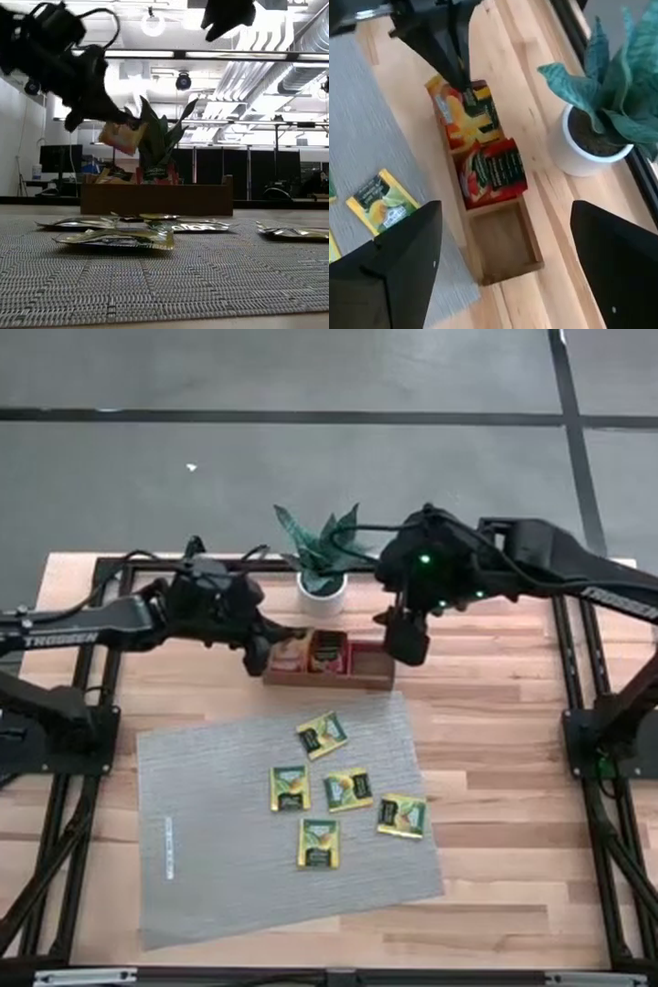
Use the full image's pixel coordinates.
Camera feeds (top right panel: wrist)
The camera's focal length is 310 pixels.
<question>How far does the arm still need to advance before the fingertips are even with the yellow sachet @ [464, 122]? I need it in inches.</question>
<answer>11.3 in</answer>
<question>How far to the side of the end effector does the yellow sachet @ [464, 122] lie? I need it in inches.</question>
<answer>1.3 in left</answer>
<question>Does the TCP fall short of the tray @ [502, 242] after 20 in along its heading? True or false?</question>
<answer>false</answer>
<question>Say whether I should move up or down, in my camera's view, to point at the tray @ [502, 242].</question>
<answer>down</answer>
